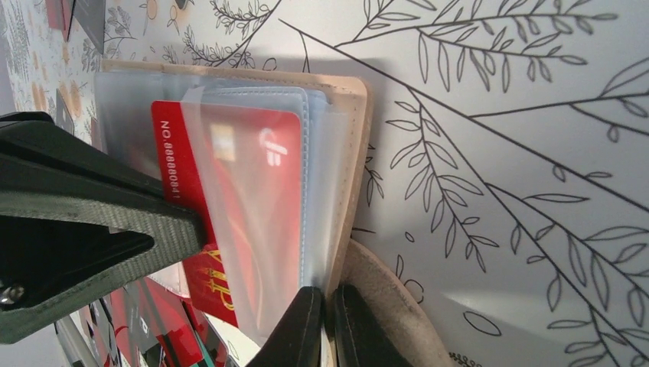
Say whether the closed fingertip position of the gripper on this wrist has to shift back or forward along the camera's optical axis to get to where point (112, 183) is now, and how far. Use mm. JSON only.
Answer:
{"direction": "forward", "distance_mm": 19}

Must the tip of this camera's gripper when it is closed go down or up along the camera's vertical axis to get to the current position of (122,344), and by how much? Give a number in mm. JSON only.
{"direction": "down", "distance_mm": 108}

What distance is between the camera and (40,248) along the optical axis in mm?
116

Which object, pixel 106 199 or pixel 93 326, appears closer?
pixel 106 199

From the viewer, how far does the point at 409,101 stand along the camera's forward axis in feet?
0.24

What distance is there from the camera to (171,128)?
107 millimetres

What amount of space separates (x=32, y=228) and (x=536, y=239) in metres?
0.15

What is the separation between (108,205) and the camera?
0.337ft

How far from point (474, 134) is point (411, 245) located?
3.0 centimetres

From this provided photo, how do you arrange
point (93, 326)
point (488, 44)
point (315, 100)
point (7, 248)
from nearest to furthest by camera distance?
1. point (488, 44)
2. point (315, 100)
3. point (7, 248)
4. point (93, 326)

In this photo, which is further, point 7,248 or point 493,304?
point 7,248

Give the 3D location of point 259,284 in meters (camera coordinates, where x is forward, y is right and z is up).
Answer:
(0.111, -0.022, -0.033)

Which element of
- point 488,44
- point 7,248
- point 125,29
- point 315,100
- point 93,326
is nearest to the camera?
point 488,44

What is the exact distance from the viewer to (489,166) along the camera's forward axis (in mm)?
65

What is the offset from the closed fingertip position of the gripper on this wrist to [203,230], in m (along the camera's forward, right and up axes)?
(0.020, -0.045, 0.018)

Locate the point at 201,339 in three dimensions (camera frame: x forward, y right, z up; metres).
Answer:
(0.173, -0.066, -0.081)

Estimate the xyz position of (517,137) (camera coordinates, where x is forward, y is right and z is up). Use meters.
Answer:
(0.061, 0.036, 0.009)

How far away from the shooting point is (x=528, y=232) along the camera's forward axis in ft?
0.20

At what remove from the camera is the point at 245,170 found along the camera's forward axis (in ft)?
0.33

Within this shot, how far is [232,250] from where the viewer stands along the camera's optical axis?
113mm

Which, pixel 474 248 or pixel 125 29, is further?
pixel 125 29

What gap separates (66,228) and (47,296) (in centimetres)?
2.6

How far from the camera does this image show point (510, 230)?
0.06m

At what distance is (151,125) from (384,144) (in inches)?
4.00

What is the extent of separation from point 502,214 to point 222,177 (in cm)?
8.0

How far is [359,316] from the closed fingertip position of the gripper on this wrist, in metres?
0.03

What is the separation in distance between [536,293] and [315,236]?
53mm
